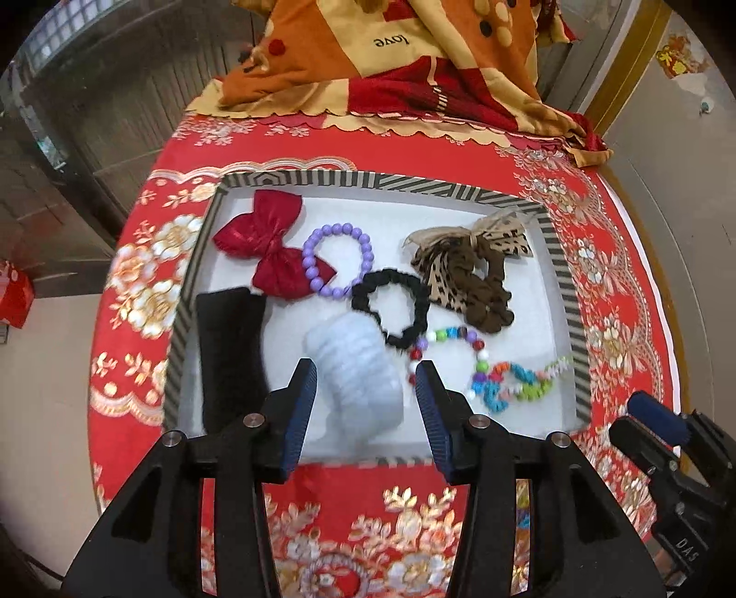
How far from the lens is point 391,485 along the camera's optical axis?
0.574 feet

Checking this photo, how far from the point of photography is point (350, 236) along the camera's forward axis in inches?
9.72

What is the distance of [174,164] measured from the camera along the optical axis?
0.27 meters

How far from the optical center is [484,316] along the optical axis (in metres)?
0.21

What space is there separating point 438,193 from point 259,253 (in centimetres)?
17.1

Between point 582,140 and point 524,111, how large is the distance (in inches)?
6.28

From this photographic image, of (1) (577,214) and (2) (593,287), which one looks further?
(1) (577,214)

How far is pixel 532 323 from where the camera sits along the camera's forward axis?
0.758 feet

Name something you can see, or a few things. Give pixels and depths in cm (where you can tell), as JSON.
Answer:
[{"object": "brown leopard scrunchie", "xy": [474, 276], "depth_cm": 22.3}, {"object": "black scrunchie", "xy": [391, 306], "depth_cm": 22.5}, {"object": "black band", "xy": [230, 350]}, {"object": "purple bead bracelet", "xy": [338, 260]}, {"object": "red bow", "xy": [272, 246], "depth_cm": 21.3}, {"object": "white scrunchie", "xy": [357, 377], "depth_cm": 16.6}]

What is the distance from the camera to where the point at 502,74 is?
12.11 inches

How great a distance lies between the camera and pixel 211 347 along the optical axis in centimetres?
16.7

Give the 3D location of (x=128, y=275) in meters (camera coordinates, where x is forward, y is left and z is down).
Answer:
(0.208, 0.234, -0.025)

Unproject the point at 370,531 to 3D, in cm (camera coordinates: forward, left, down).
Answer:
(15.9, -0.5, 17.1)

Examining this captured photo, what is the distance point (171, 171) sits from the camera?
26.6 centimetres

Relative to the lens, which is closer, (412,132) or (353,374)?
(353,374)

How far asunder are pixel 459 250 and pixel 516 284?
76mm

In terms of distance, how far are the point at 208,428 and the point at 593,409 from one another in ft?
1.12

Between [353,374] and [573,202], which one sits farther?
[573,202]
